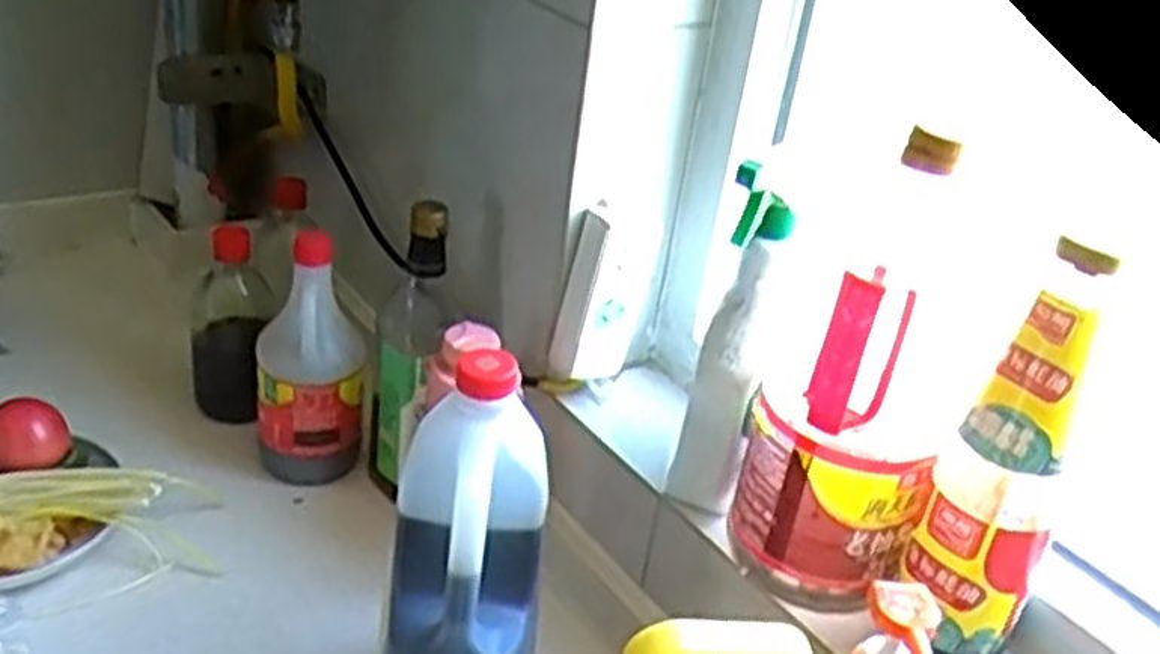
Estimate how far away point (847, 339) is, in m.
0.583
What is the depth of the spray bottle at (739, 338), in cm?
68.3
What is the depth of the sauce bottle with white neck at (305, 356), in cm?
88.1
